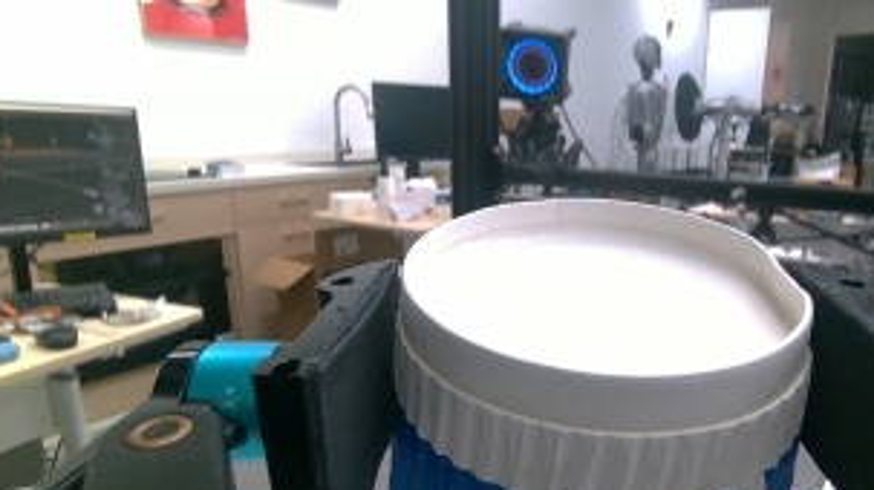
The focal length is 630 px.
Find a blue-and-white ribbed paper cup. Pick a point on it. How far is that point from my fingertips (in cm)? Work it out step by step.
Where the fingertips would meet: at (591, 333), depth ≈ 11.2 cm
Blue-and-white ribbed paper cup: at (604, 321), depth ≈ 8.5 cm
Ahead = object depth - fingertip depth = 8.5 - 11.2 = -2.7 cm
Right of the fingertips ≈ -0.1 cm
Down from the fingertips ≈ -0.3 cm
Total distance = sqrt(ahead^2 + right^2 + down^2) = sqrt((-2.7)^2 + (-0.1)^2 + (-0.3)^2) = 2.7 cm
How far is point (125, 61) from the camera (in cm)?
255.7
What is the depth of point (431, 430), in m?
0.08
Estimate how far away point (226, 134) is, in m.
2.94
